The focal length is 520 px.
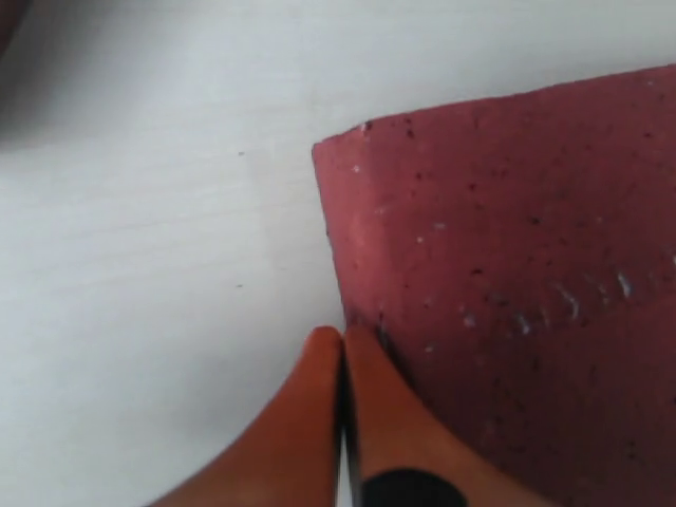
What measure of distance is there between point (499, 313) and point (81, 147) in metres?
0.10

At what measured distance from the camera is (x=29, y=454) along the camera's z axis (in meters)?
0.13

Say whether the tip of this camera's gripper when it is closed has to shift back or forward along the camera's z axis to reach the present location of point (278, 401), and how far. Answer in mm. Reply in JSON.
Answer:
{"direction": "back", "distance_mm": 35}

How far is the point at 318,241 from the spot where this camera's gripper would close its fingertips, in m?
0.04

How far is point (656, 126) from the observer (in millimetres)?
113

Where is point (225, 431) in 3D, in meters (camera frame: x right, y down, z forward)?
(-0.030, 0.054, 0.141)

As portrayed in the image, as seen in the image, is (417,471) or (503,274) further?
(503,274)

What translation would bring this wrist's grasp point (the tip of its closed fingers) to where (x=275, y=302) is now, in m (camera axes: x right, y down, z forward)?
(-0.019, -0.012, 0.023)

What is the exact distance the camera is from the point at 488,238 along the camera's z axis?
10.4cm

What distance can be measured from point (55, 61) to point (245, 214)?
0.191 ft

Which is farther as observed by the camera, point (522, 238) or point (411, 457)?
point (522, 238)

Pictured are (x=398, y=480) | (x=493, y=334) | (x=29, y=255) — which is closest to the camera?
(x=398, y=480)

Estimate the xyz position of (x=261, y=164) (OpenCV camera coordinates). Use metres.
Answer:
(-0.020, -0.018, 0.140)

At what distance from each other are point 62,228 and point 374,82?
90 millimetres

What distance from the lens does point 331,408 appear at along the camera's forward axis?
0.08m

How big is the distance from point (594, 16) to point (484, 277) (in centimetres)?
11.0

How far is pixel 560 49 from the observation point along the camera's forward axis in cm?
16.2

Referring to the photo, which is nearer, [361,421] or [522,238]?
[361,421]

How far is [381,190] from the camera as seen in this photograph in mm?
104

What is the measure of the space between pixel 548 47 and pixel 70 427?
0.561 feet

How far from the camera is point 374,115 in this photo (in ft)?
0.48

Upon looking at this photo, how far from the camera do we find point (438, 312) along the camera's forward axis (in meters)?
0.10

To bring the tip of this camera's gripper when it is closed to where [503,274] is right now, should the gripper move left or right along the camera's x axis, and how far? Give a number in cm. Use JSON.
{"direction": "right", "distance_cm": 3.1}

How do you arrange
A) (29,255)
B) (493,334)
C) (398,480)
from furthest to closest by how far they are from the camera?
(29,255) → (493,334) → (398,480)

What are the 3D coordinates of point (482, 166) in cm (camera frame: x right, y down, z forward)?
(2.9, -1.3, 10.5)

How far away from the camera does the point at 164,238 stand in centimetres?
13.5
